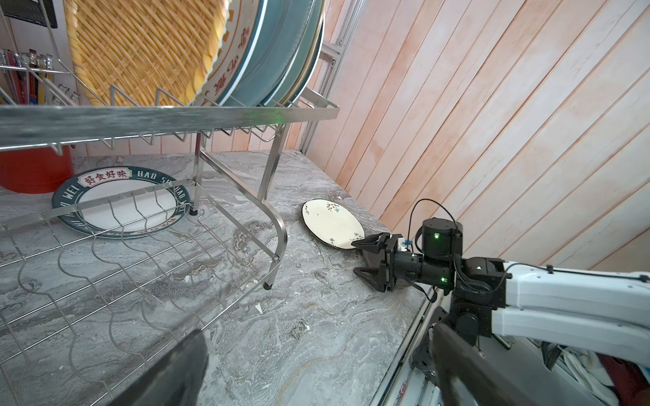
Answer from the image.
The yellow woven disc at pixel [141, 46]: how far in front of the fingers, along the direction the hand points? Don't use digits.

sixteen centimetres

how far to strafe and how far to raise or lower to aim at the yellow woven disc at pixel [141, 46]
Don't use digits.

left fourteen centimetres, up twelve centimetres

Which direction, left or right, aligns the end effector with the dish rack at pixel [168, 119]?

left

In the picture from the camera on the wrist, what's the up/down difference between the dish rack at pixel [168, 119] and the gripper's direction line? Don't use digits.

up eight centimetres

